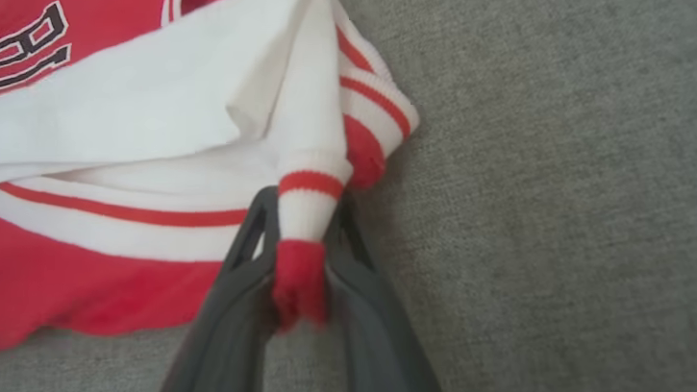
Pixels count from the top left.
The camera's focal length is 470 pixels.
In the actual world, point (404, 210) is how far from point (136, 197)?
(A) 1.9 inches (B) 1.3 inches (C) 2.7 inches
(C)
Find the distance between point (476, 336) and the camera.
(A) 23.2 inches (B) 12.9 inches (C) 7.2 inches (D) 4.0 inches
(D)
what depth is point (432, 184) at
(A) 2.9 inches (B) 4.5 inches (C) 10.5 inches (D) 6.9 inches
(B)
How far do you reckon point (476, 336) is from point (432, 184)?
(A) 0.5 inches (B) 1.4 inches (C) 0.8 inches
(B)
